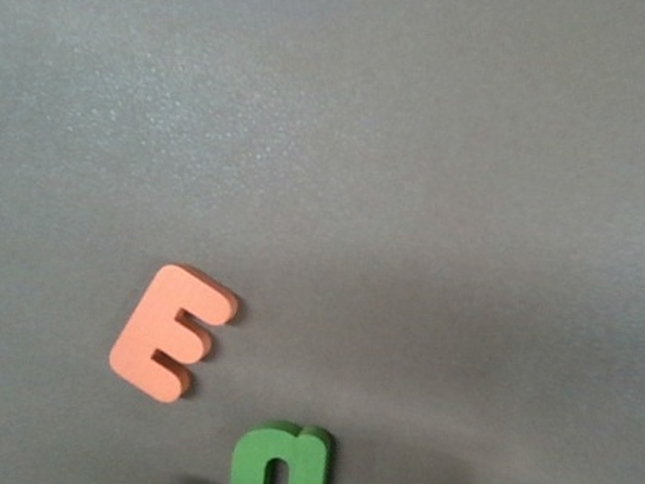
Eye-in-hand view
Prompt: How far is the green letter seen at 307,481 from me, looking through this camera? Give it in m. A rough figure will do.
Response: 0.15 meters.

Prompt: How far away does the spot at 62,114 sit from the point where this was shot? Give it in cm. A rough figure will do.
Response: 16 centimeters.

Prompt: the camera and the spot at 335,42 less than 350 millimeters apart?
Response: Yes.

